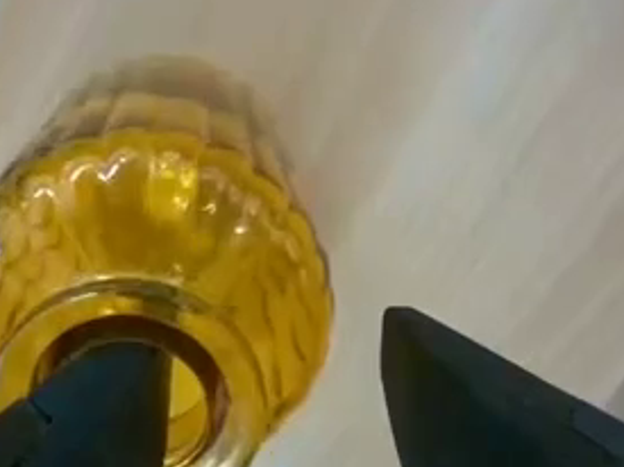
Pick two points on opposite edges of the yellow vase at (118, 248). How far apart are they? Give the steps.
Actual size ≈ 5.9 cm
Endpoints: (14, 164), (302, 398)
Size in the image = √((302 - 14)² + (398 - 164)²) = 371 px
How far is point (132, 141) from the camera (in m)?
0.110
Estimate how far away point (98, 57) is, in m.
0.186
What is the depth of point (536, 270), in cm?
19.3
